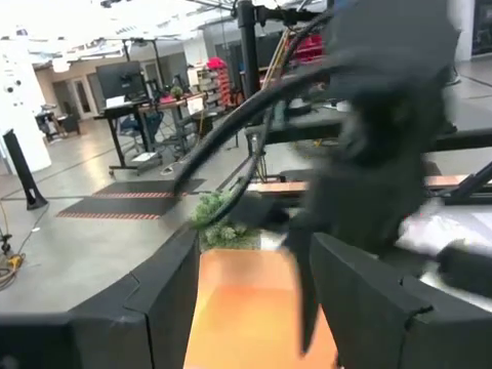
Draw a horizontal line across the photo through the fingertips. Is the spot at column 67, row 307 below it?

Yes.

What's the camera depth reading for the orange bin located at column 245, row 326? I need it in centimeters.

Roughly 46.4 centimeters from the viewpoint.

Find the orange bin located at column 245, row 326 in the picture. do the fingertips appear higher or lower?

The fingertips are higher in the picture.

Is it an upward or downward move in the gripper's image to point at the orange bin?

The gripper should go down.

